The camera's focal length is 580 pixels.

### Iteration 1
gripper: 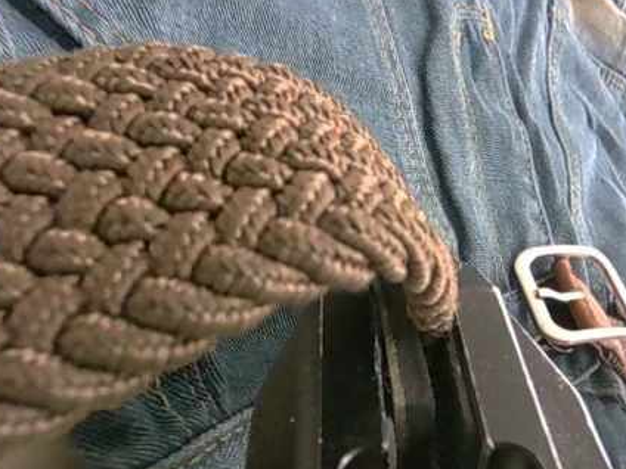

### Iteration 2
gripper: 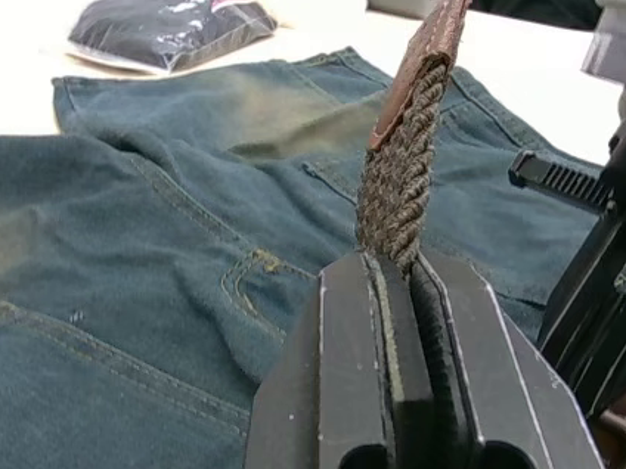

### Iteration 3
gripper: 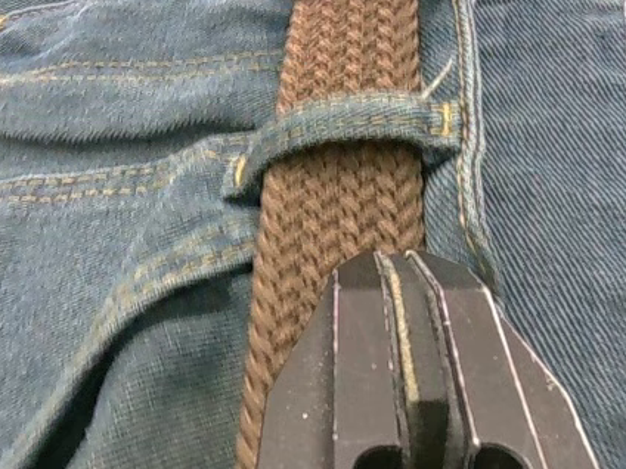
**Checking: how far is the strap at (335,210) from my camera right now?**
100 mm.

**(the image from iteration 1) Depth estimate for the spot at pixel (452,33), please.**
250 mm.

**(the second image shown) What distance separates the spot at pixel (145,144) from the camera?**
348 mm.

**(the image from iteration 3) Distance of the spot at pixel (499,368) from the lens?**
61 mm.

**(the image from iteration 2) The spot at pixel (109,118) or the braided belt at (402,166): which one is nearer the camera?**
The braided belt at (402,166).

